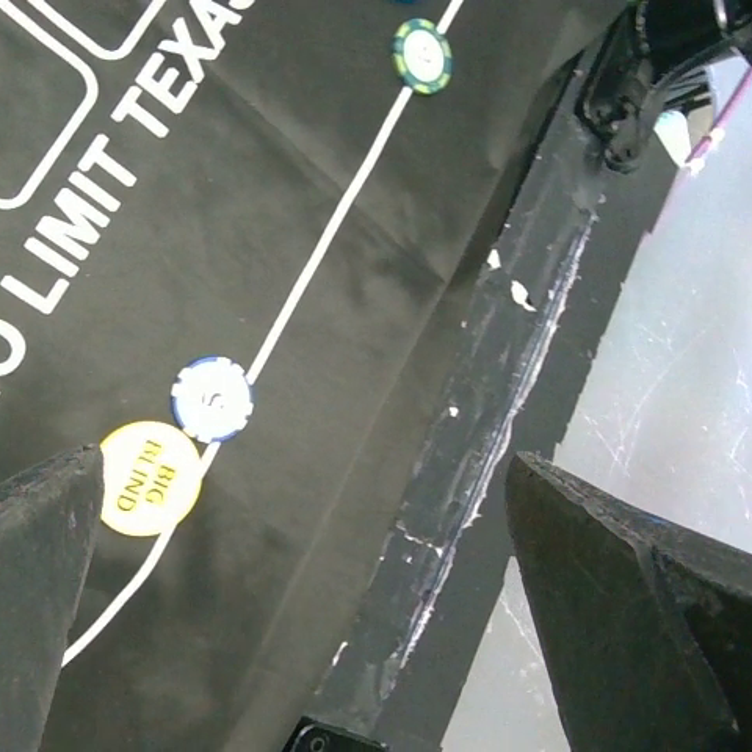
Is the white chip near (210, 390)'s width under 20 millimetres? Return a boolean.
false
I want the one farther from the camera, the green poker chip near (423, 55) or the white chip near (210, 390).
the green poker chip
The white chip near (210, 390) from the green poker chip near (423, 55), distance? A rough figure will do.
9 inches
